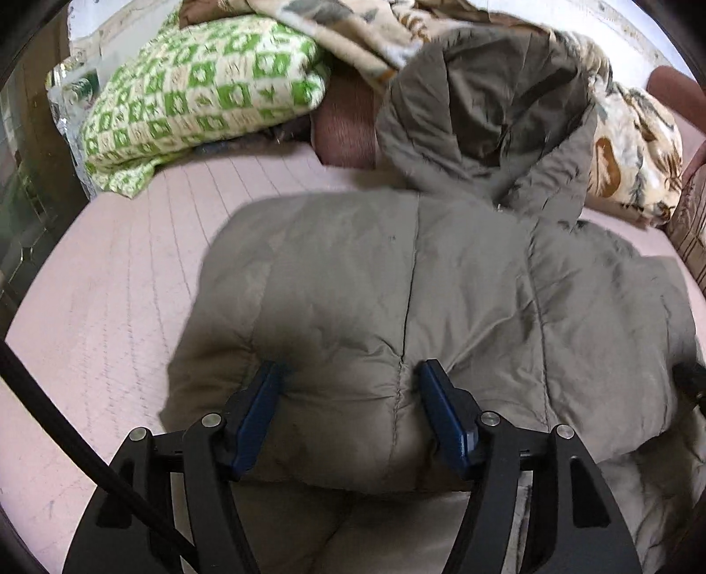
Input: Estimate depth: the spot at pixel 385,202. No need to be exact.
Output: Around 16 cm.
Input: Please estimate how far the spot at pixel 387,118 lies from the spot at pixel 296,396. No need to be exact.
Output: About 25 cm, straight-line.
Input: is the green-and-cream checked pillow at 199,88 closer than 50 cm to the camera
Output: Yes
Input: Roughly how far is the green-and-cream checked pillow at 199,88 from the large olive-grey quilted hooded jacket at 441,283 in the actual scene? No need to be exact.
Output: About 36 cm apart.
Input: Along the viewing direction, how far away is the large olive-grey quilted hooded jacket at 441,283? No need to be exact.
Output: It's 13 cm away.
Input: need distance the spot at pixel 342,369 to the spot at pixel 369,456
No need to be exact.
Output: Approximately 4 cm.
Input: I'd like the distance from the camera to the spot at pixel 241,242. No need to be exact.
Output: It's about 15 cm away.
